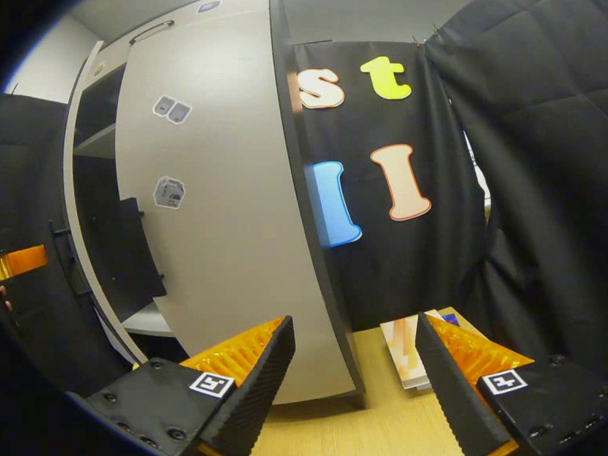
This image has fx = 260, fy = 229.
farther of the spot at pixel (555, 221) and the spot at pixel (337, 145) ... spot at pixel (337, 145)
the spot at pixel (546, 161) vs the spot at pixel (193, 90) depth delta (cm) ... 14.9
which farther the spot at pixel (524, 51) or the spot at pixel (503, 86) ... spot at pixel (503, 86)
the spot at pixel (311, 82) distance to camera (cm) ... 81.2
